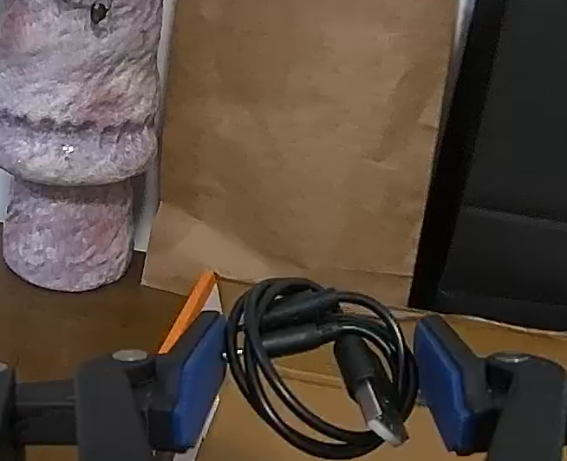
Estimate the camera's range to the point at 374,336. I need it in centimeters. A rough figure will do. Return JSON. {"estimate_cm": 14}
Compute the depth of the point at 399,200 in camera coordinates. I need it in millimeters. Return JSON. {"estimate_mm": 462}
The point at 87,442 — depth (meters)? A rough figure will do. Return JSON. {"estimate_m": 0.08}
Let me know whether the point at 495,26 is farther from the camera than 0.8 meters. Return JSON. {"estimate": false}
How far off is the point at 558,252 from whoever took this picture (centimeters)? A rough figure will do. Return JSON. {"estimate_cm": 42}
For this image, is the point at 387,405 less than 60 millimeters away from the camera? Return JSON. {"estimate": false}
